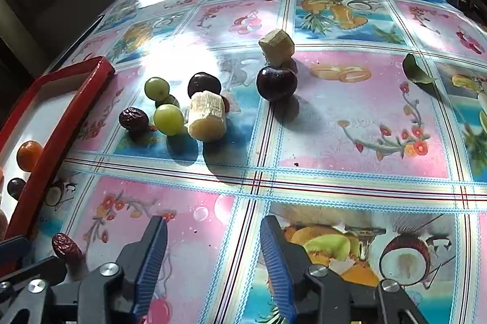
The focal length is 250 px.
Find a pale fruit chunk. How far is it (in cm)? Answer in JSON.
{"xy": [207, 119], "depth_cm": 16.8}
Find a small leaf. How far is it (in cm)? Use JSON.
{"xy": [414, 73], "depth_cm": 15.5}
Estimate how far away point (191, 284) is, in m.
0.134
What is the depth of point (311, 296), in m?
0.069
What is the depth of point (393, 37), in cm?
18.9
